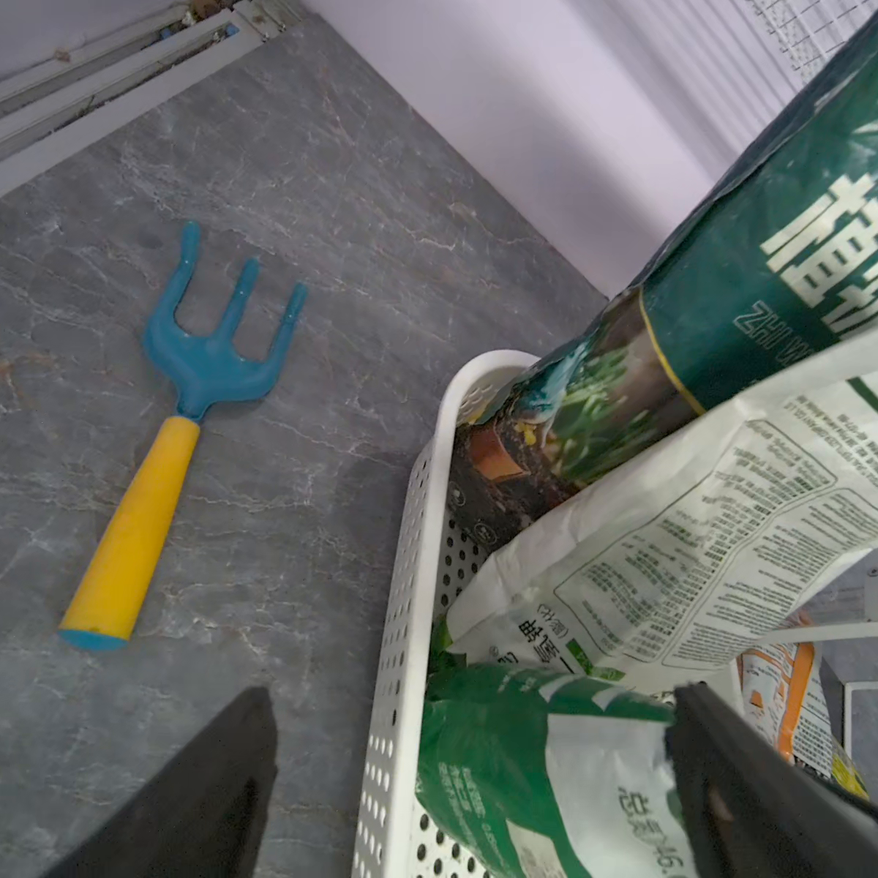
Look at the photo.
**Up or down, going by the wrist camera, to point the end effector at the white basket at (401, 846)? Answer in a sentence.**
The answer is down.

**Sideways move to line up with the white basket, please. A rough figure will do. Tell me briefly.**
24 millimeters left to line up with the white basket.

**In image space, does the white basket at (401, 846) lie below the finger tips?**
Yes.

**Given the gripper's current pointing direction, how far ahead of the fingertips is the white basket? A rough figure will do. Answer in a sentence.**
I'd say 33 millimeters.

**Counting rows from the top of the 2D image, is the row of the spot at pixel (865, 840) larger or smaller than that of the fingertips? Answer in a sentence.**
The row number is larger for the spot at pixel (865, 840).

